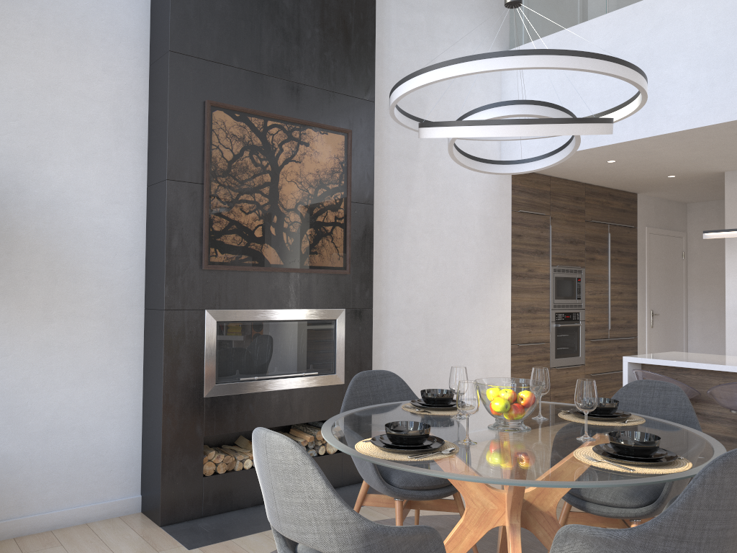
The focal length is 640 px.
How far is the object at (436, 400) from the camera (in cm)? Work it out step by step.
Edge pixels: (411, 400), (456, 400)
True size ≈ 21.0 cm
Size in pixels = 456 - 411 = 45 px
Depth = focal length * true size / size in pixels = 640 * 21.0 / 45 = 298.7 cm
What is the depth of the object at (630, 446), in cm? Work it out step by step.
Edge pixels: (594, 446), (676, 459)
True size ≈ 27.0 cm
Size in pixels = sqrt((676 - 594)^2 + (459 - 446)^2) = 83 px
Depth = focal length * true size / size in pixels = 640 * 27.0 / 83 = 208.2 cm
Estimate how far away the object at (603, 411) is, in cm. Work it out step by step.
Edge pixels: (568, 411), (629, 412)
True size ≈ 26.7 cm
Size in pixels = sqrt((629 - 568)^2 + (412 - 411)^2) = 61 px
Depth = focal length * true size / size in pixels = 640 * 26.7 / 61 = 280.1 cm
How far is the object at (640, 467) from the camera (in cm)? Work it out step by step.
Edge pixels: (573, 454), (689, 469)
True size ≈ 38.2 cm
Size in pixels = sqrt((689 - 573)^2 + (469 - 454)^2) = 117 px
Depth = focal length * true size / size in pixels = 640 * 38.2 / 117 = 209.0 cm
